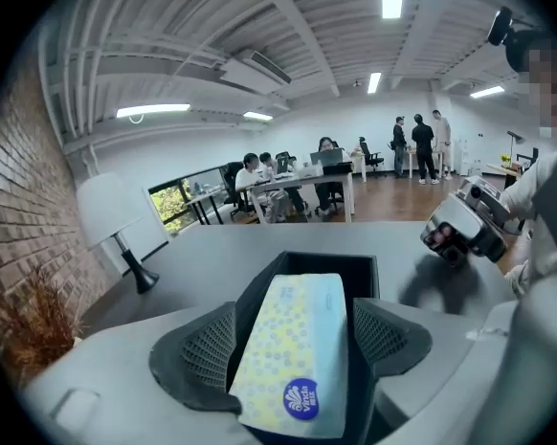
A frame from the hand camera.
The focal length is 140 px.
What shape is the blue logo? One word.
Round

Could you estimate how far point x=178, y=134 is from the camera? Give it in m. Round it.
3.0

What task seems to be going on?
Handling a tissue pack with a gripper

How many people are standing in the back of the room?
Three people are standing in the back.

How far is point x=428, y=252 from me, looking through this camera? Give it in m. Round it.
0.2

